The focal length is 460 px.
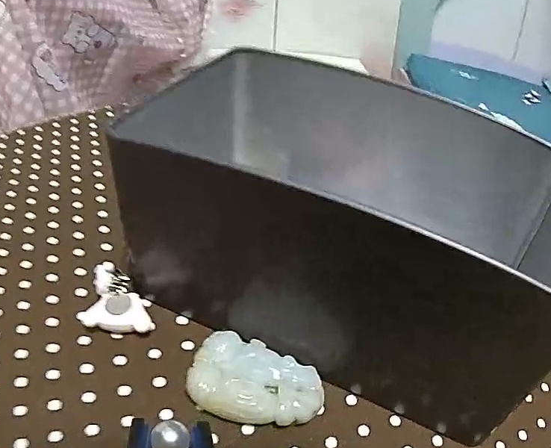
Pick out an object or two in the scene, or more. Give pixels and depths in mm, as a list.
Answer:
- pale jade pendant (254, 390): 131 mm
- pearl earring (169, 439): 110 mm
- white charm (117, 311): 157 mm
- grey metal box (355, 251): 112 mm

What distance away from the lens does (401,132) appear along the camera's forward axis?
18.3 centimetres

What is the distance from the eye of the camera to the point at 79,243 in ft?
0.610

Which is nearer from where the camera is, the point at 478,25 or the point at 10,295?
the point at 10,295

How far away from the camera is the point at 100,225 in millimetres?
196

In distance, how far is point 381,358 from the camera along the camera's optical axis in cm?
12.9

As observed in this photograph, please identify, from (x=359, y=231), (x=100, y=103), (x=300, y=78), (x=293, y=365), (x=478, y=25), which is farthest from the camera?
(x=478, y=25)

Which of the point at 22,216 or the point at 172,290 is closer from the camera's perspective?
the point at 172,290

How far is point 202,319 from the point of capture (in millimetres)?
155

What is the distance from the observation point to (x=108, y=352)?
0.145m

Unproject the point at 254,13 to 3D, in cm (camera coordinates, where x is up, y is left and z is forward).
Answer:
(64.7, 3.0, 131.1)

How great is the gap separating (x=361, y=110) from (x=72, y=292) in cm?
13.7

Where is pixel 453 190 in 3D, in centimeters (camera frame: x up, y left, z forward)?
(1.7, -7.7, 18.8)

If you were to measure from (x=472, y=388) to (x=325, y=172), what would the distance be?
4.67 inches

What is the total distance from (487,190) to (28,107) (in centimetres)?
68.1

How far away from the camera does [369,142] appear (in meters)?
0.193

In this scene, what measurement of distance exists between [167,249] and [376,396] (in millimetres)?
82

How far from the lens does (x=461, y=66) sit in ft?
4.404
